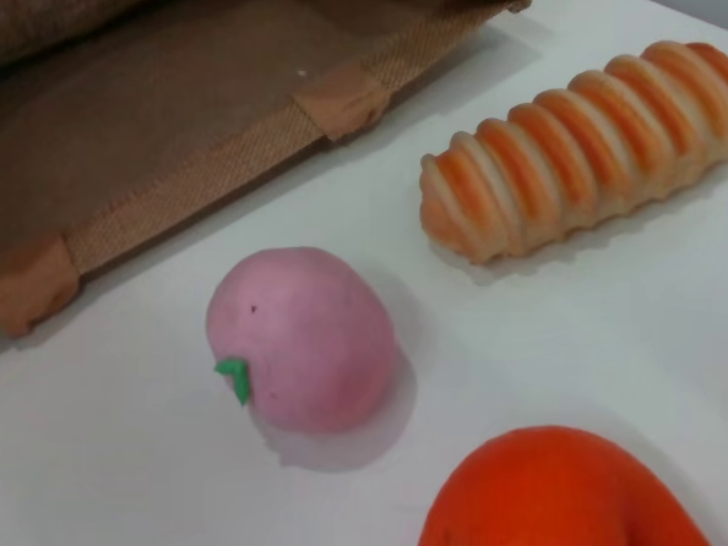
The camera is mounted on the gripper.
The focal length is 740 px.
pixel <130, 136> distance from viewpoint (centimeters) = 34
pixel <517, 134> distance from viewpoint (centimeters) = 28
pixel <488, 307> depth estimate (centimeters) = 28
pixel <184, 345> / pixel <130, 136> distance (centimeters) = 11
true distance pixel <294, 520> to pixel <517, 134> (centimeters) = 16
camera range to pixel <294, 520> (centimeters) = 24
